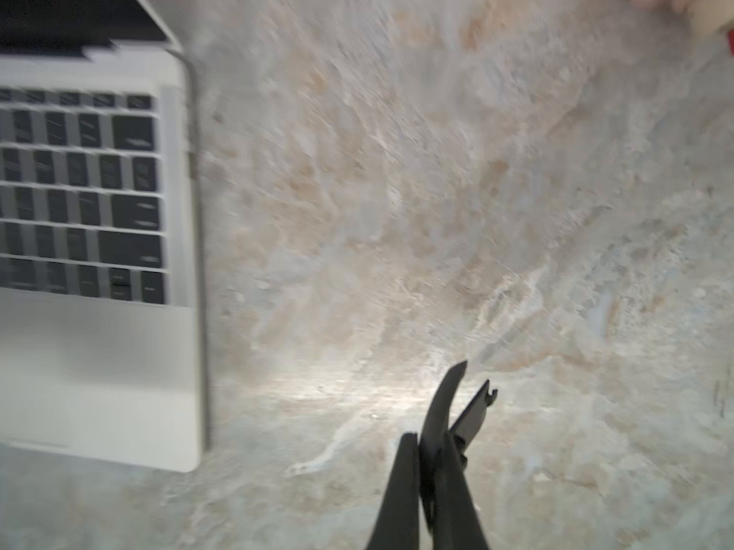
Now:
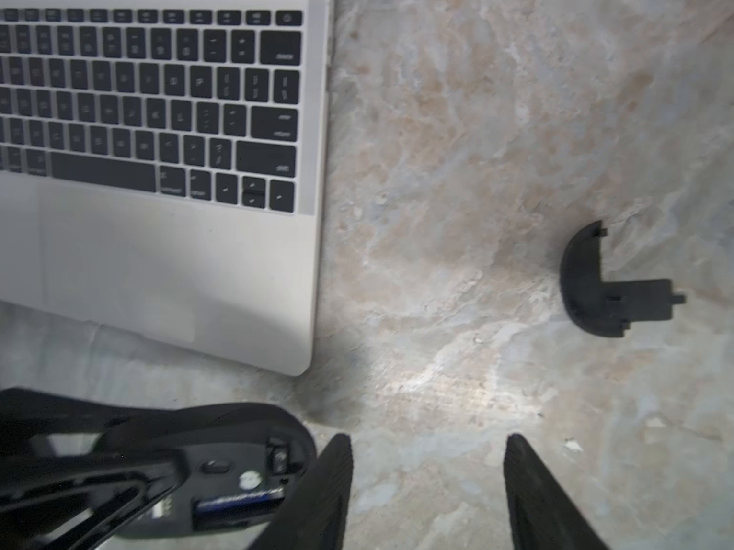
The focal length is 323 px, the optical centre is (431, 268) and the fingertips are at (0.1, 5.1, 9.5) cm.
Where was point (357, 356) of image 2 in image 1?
[255, 441]
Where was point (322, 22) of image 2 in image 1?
[176, 108]
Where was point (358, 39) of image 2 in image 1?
[222, 121]
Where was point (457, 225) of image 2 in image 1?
[343, 306]
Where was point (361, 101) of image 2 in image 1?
[231, 185]
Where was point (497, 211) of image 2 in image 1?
[379, 292]
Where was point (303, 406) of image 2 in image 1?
[203, 496]
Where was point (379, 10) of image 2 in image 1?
[241, 93]
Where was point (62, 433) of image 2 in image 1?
out of view
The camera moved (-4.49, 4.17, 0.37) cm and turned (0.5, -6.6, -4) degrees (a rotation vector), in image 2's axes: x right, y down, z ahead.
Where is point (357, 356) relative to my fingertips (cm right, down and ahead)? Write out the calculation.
Match in image 1: (255, 441)
Lens distortion: small
With the camera's turn undone = (255, 441) rotated by (-0.5, 6.6, 4) degrees = (289, 424)
Shift in x = 289 - 357 = -68 px
Pixels from centre = 289 - 431 = -142 px
Depth = (focal length * move right - pixels from centre * move ahead) / shift = (323 * (-4.49) - (-142) * 0.37) / (-68) = (-1450.27 - (-52.54)) / (-68) = -1397.73 / (-68) = 20.6 cm
Right of the camera: about -4.7 cm
Down from the camera: about 5.2 cm
From the fingertips = (right, down, depth) - fingertips = (-4.7, 5.2, 20.6) - (0.1, 5.1, 9.5) = (-4.8, 0.1, 11.1) cm
Between the fingers? no
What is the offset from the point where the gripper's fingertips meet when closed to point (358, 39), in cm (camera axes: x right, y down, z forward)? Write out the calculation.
Match in image 1: (222, 121)
Lens distortion: small
With the camera's turn undone = (222, 121) rotated by (-0.5, 6.6, 4) degrees = (282, 121)
Shift in y = 121 - 39 = 82 px
Pixels from centre = 121 - 268 = -147 px
Depth = (focal length * move down - pixels from centre * move ahead) / shift = (323 * 4.17 - (-147) * 0.37) / 82 = (1346.91 - (-54.39)) / 82 = 1401.3 / 82 = 17.1 cm
Right of the camera: about -3.8 cm
Down from the camera: about -11.4 cm
From the fingertips = (right, down, depth) - fingertips = (-3.8, -11.4, 17.1) - (0.1, 5.1, 9.5) = (-3.9, -16.5, 7.6) cm
Between the fingers? no
